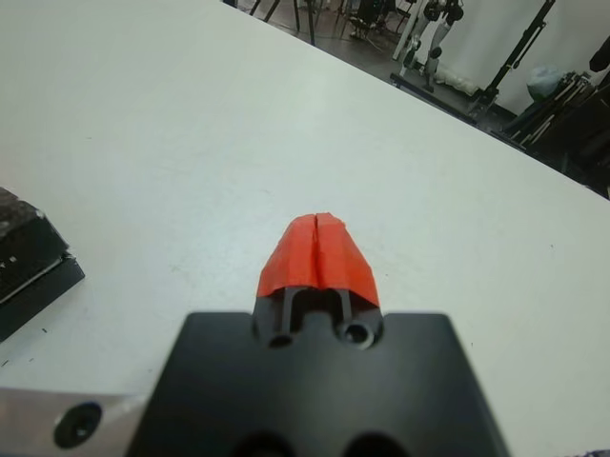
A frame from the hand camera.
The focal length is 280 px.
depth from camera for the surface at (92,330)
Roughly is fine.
About 15 cm.
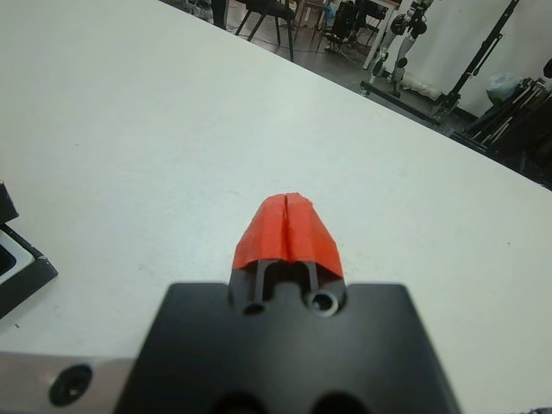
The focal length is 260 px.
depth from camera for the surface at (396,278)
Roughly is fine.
About 22 cm.
